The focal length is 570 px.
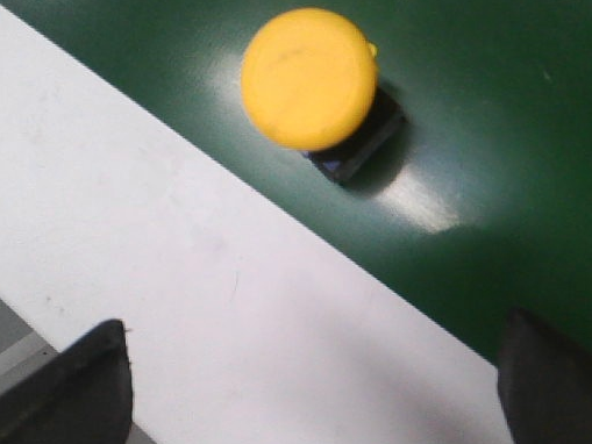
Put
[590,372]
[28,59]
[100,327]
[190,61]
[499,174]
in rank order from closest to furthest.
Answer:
[590,372] < [100,327] < [499,174] < [190,61] < [28,59]

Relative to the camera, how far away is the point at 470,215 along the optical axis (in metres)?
0.213

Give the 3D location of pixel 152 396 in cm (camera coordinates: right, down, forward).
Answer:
(-7.6, 9.3, 31.3)

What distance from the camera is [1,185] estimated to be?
0.338 meters

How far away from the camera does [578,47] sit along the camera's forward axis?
0.676 feet

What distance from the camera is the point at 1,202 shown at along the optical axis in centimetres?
33.7

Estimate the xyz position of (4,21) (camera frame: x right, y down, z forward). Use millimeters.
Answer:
(-173, -119, 344)

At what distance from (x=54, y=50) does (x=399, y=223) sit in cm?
23.5

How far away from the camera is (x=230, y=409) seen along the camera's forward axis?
11.89 inches

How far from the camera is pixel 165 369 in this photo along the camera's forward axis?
0.311 metres

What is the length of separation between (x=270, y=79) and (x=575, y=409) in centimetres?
10.4

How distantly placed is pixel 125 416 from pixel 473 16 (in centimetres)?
18.4

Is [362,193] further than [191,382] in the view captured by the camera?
No

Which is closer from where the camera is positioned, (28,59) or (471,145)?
(471,145)

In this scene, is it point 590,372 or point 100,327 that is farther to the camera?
point 100,327

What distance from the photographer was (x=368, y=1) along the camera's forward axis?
0.224 meters

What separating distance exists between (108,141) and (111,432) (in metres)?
0.244

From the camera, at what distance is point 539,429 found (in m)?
0.099

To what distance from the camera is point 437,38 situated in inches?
8.57

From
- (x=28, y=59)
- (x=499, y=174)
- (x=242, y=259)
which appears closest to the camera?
(x=499, y=174)

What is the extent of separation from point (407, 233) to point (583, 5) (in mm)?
105

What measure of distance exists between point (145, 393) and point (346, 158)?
0.193 meters

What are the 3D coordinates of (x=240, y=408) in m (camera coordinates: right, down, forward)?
(-0.029, 0.096, 0.301)
